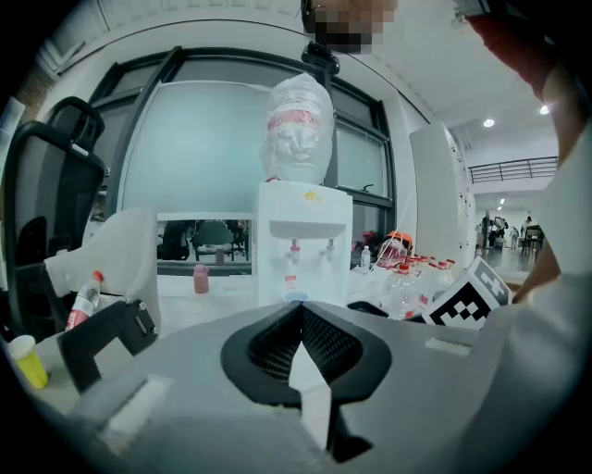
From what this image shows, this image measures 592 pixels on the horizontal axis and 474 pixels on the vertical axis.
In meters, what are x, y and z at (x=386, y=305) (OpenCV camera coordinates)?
(0.544, 0.437, 0.722)

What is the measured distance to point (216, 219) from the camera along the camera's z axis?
2.902ft

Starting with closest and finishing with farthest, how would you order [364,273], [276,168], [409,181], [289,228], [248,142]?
[289,228] < [276,168] < [248,142] < [364,273] < [409,181]

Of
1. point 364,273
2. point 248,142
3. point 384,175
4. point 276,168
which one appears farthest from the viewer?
point 384,175

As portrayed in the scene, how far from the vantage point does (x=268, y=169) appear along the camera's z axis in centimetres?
41.7

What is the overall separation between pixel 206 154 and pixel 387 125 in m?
2.065

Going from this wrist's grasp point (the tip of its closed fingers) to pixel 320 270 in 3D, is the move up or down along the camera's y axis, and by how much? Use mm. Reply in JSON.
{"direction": "down", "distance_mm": 61}

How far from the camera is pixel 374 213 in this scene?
5.326 feet

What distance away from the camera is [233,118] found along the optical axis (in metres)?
0.854

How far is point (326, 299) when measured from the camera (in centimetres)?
43.1

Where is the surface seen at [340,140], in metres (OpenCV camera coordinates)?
(0.427, -0.932, 1.201)

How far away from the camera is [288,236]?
37.4cm

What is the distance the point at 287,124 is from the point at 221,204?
0.724 meters

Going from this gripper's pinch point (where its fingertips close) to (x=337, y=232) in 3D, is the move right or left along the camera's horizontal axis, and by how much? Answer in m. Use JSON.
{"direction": "right", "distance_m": 0.115}

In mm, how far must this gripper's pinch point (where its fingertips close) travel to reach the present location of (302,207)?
275

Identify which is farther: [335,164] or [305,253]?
[335,164]

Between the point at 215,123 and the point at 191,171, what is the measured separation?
1.398 ft

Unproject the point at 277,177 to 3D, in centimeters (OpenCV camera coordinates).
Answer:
(-6.6, -18.0, 42.1)

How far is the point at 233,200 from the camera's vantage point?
0.920 meters

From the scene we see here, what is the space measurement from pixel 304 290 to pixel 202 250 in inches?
35.44

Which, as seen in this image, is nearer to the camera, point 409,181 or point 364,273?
point 364,273

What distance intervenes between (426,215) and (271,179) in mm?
1494

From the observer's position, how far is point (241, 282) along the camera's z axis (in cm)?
80.8

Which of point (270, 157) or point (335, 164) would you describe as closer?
point (270, 157)

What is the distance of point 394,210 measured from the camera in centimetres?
139.7

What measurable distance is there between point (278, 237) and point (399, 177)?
1690 millimetres

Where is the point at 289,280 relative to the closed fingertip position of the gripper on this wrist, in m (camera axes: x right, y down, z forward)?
(-0.033, 0.077, 0.273)
